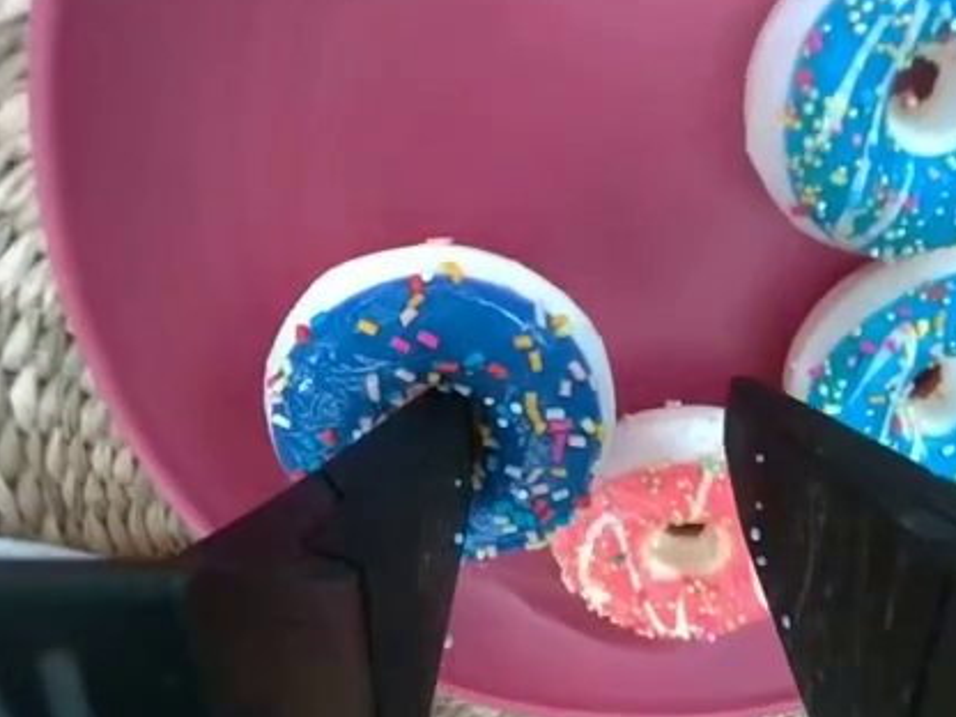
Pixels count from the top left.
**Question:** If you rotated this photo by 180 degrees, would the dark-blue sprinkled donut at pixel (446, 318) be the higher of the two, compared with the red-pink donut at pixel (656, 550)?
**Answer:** no

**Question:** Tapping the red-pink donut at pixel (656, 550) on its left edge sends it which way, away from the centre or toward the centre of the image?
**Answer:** away from the centre

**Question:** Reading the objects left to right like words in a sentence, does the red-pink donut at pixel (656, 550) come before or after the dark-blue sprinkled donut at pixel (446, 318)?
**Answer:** after

